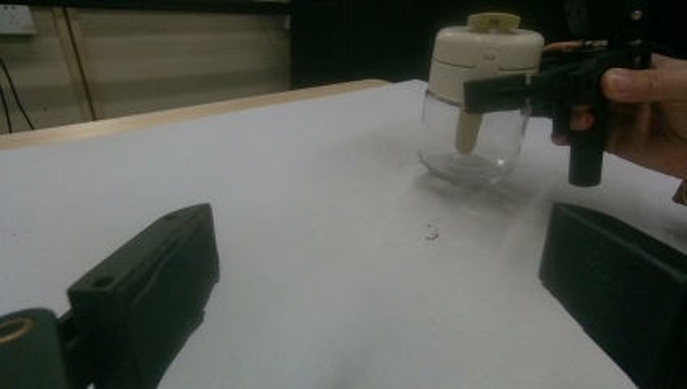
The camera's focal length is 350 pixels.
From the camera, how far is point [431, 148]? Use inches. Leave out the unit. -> 11.4
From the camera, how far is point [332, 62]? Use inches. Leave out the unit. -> 55.1
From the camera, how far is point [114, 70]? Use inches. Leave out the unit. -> 51.3
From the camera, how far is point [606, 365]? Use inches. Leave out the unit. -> 7.3
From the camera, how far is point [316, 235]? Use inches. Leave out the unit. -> 9.9
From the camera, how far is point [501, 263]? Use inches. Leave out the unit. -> 9.8
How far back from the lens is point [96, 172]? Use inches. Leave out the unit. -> 11.4
